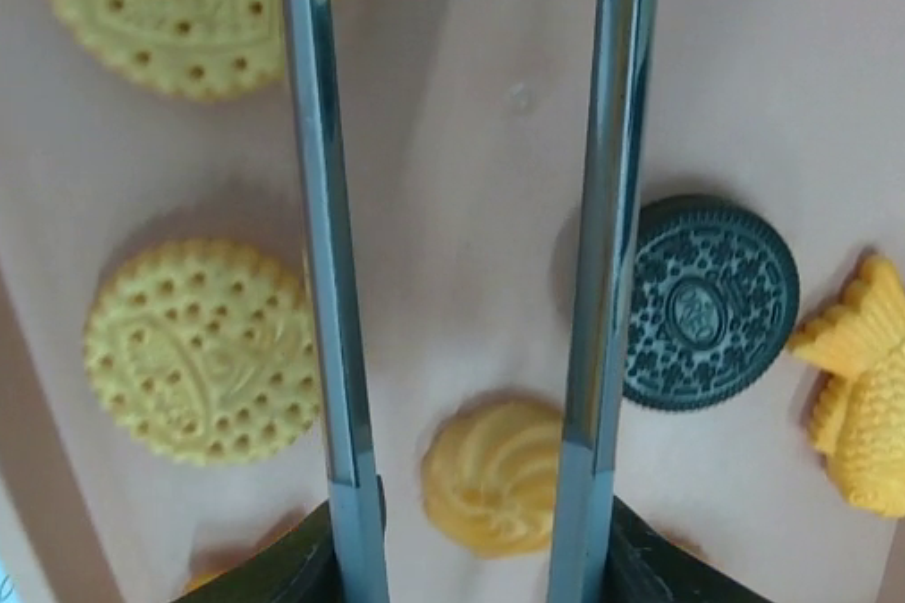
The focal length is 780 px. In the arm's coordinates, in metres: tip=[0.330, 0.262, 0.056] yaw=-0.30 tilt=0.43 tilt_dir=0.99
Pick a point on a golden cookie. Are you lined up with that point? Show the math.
Golden cookie: at (199, 324)
Where the gripper would land: (458, 420)
Offset right in the image: about -0.050 m
Offset up in the image: about 0.030 m
Image right, in the arm's axes = (cos(yaw), sin(yaw)) = (cos(-0.30), sin(-0.30)) = (0.955, -0.296)
Image up, in the arm's axes = (-sin(yaw), cos(yaw)) = (0.296, 0.955)
Move = offset right * image right + offset up * image up = -0.050 * (0.955, -0.296) + 0.030 * (0.296, 0.955) = (-0.039, 0.043) m
Target = tip + move = (0.330, 0.262) + (-0.039, 0.043) = (0.291, 0.305) m
Distance to move = sqrt((-0.039)^2 + 0.043^2) = 0.058 m
Lined up (within 0.02 m)? 0.058 >= 0.02, so no
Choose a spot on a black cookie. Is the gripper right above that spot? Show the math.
Black cookie: at (714, 267)
Where the gripper would land: (458, 420)
Offset right in the image: about 0.051 m
Offset up in the image: about 0.037 m
Image right, in the arm's axes = (cos(yaw), sin(yaw)) = (cos(-0.30), sin(-0.30)) = (0.955, -0.296)
Image up, in the arm's axes = (-sin(yaw), cos(yaw)) = (0.296, 0.955)
Move = offset right * image right + offset up * image up = 0.051 * (0.955, -0.296) + 0.037 * (0.296, 0.955) = (0.060, 0.020) m
Target = tip + move = (0.330, 0.262) + (0.060, 0.020) = (0.390, 0.282) m
Distance to move = sqrt(0.060^2 + 0.020^2) = 0.063 m
Lined up (within 0.02 m)? 0.063 >= 0.02, so no
